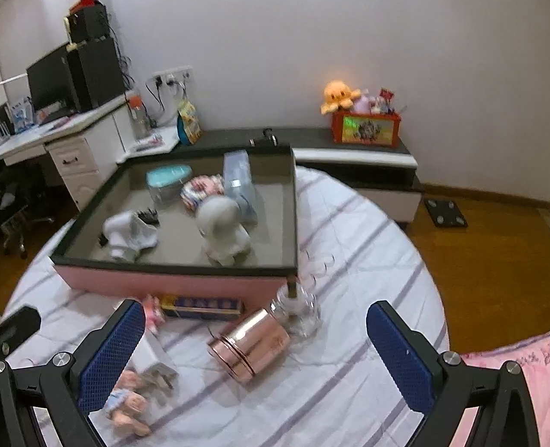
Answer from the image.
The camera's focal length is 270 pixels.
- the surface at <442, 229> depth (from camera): 131 centimetres.
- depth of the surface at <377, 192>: 117 centimetres.
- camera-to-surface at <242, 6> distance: 98 centimetres.
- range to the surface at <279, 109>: 135 centimetres.
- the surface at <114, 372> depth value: 7 centimetres.
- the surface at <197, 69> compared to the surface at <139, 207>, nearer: The surface at <139, 207>.
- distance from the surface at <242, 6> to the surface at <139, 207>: 121 centimetres.
